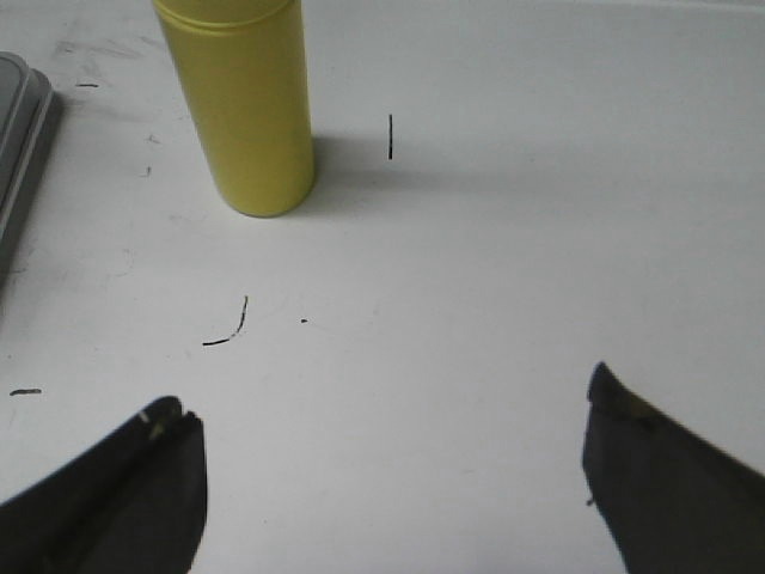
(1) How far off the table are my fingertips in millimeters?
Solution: 195 mm
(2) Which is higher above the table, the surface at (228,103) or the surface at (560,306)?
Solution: The surface at (228,103)
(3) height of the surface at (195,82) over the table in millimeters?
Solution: 109 mm
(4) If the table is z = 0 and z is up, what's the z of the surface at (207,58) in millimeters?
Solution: 127 mm
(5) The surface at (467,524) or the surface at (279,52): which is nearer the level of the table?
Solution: The surface at (467,524)
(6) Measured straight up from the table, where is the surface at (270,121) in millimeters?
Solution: 85 mm
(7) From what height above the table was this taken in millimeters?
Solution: 313 mm
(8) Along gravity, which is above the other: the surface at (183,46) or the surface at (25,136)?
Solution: The surface at (183,46)
